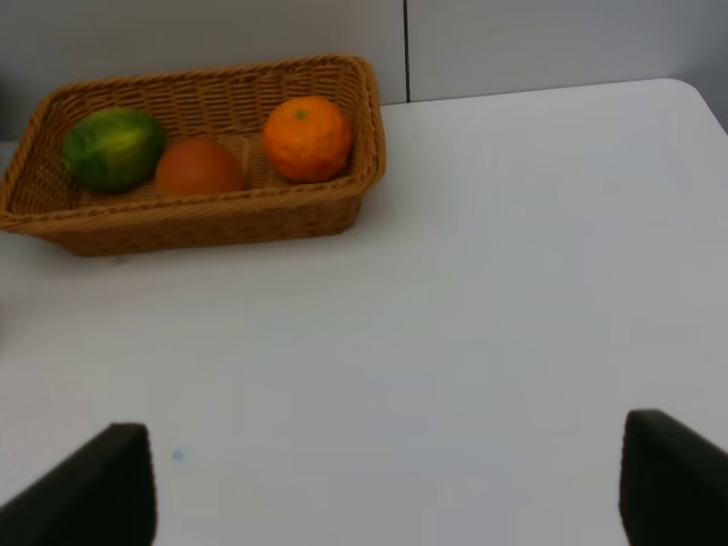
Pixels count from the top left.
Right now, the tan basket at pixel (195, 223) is 0.439m from the gripper tips.
